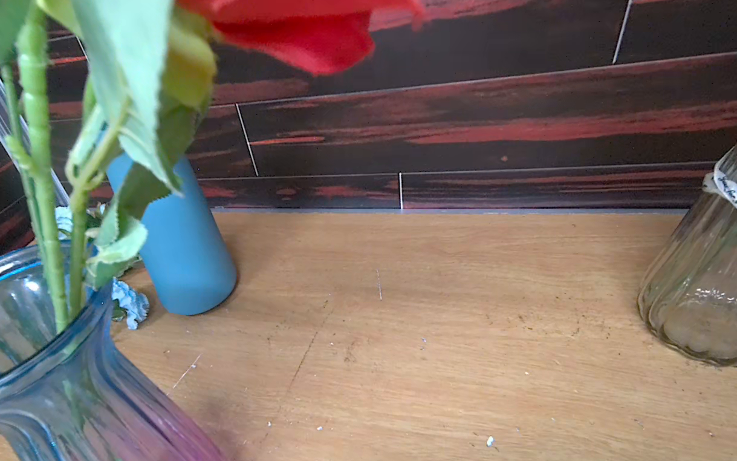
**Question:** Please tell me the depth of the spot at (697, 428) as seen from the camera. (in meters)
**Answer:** About 0.329 meters.

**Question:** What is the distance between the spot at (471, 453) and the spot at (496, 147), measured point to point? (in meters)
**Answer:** I get 0.356 meters.

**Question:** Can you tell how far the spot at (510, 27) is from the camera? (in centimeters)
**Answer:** About 48.6 centimeters.

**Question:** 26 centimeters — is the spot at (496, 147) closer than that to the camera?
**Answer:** No

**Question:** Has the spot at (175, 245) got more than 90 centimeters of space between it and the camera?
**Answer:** No

